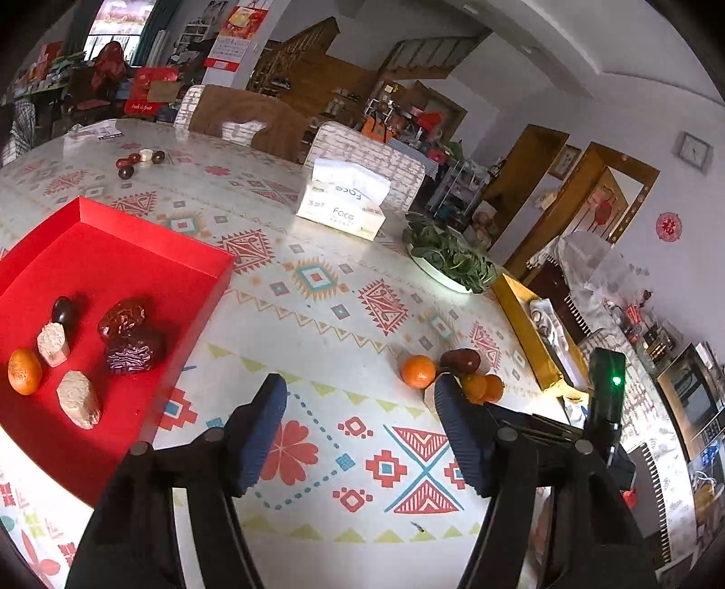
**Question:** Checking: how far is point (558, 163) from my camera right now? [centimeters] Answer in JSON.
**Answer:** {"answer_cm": 222.6}

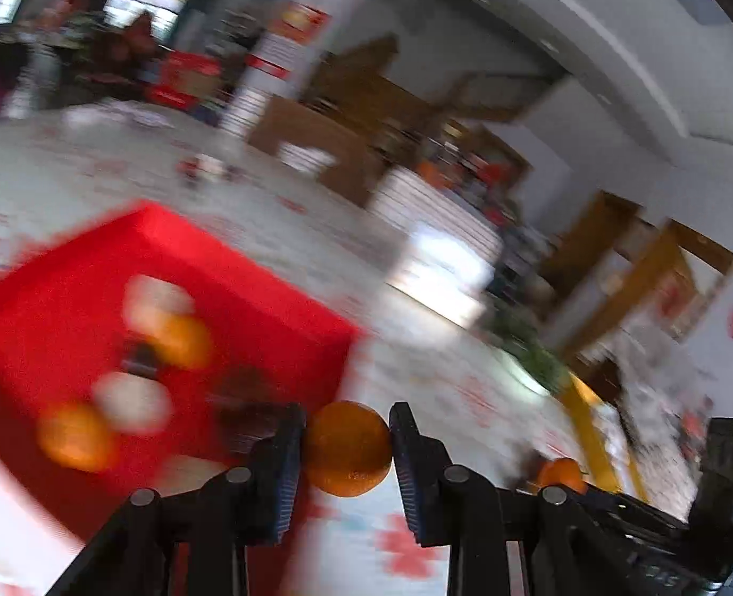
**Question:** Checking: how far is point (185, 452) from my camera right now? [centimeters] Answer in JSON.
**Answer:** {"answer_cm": 14.0}

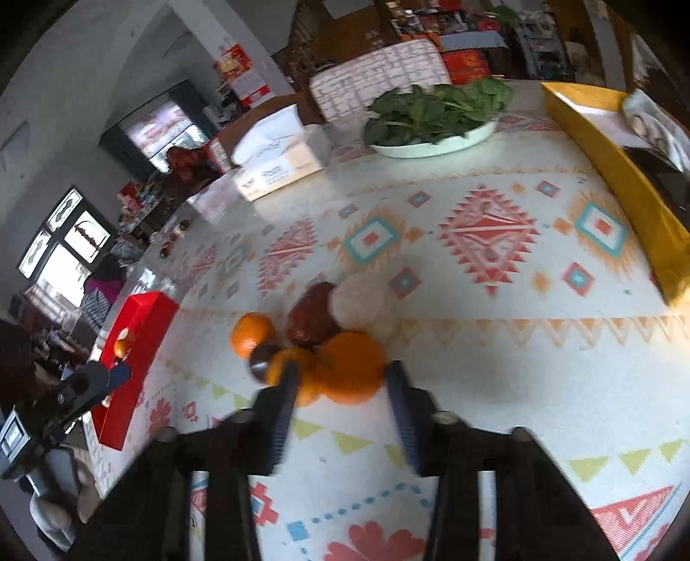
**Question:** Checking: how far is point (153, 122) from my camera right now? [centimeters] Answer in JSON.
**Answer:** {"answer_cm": 371.1}

